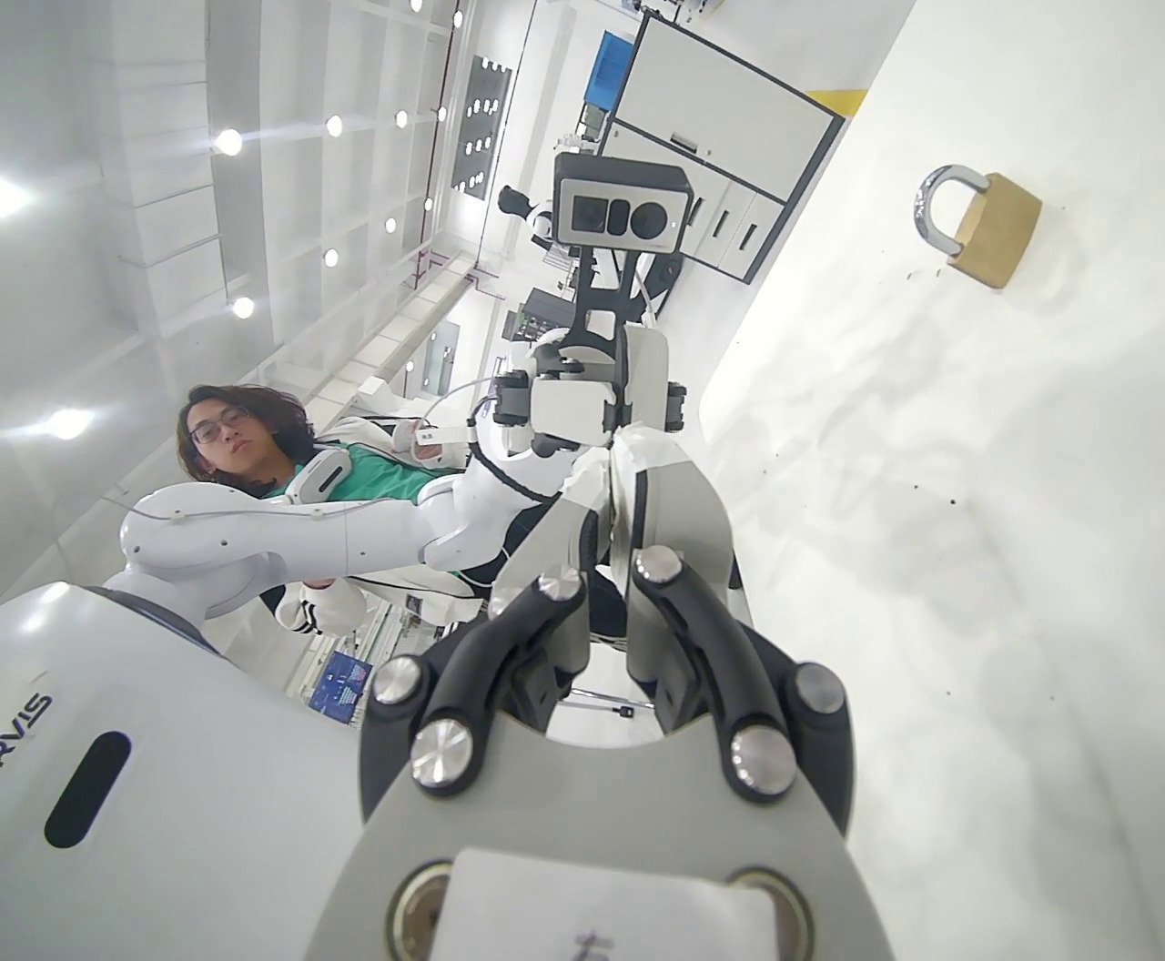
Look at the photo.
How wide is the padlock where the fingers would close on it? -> 4.3 cm.
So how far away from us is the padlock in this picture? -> 19.3 cm.
